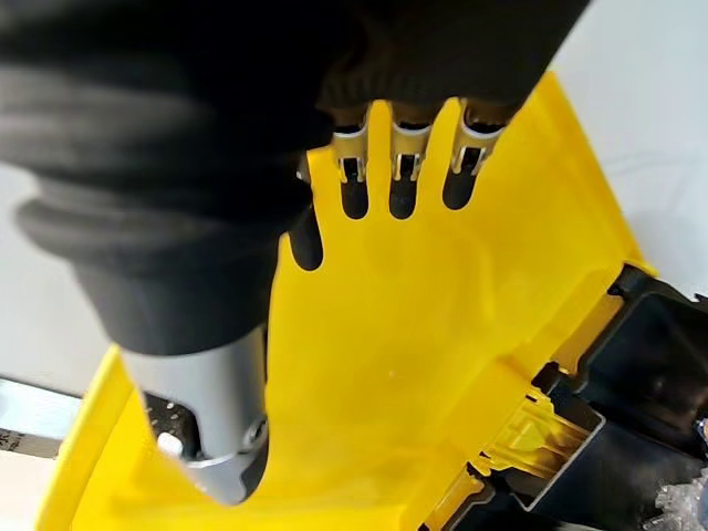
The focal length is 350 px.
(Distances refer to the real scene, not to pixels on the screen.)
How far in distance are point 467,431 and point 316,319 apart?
0.19 metres

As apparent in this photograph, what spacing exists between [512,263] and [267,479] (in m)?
0.25

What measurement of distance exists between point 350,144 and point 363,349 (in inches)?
6.56

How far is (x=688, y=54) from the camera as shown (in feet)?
1.02

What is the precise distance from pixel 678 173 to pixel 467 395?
31.8 cm

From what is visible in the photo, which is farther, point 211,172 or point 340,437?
point 340,437

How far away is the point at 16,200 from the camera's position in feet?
0.56

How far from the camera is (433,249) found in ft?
0.82

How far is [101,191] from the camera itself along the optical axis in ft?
0.14

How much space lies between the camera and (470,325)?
29.0cm

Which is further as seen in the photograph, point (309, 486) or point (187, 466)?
point (309, 486)

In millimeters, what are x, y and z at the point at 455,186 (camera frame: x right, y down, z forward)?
(51, -41, 152)

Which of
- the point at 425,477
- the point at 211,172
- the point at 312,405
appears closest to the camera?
the point at 211,172

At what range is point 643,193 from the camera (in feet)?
1.11

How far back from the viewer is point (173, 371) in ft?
0.18

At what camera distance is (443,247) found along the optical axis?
0.25m

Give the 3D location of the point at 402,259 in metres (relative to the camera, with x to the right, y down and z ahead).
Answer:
(0.044, -0.015, 0.241)

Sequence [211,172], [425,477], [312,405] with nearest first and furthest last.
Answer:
[211,172] → [312,405] → [425,477]

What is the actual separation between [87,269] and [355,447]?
279 mm

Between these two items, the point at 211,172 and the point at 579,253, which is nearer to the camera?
the point at 211,172

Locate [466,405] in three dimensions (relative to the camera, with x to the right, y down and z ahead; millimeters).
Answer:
(114, 111, 313)

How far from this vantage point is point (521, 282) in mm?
292

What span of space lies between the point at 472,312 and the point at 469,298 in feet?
0.05
